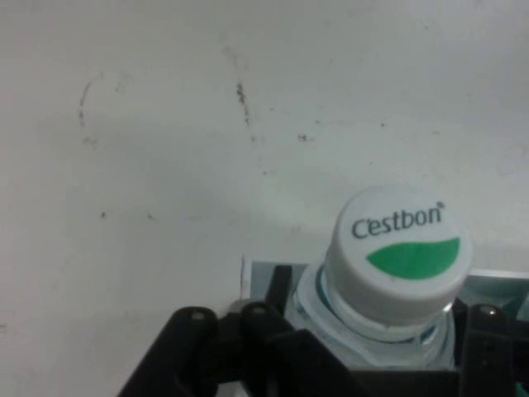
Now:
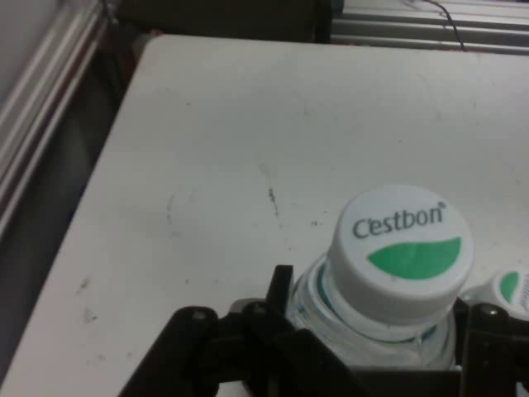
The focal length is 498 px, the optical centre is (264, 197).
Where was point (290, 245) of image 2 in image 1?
[266, 167]
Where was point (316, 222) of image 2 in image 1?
[304, 137]
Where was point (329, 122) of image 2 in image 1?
out of view
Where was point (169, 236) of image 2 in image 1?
[80, 144]
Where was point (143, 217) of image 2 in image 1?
[41, 112]
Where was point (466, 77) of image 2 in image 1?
out of view
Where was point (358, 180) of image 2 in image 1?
[367, 81]
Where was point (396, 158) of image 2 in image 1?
[421, 53]
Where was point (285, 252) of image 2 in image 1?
[259, 178]
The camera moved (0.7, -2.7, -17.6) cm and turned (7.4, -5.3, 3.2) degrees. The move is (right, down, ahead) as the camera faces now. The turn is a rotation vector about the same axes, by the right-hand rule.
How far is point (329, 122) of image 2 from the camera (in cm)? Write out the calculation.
Match in image 1: out of view, so can't triangulate
Depth ≈ 62.2 cm
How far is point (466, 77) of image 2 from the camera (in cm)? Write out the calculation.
Match in image 1: out of view, so can't triangulate
Depth ≈ 65.6 cm
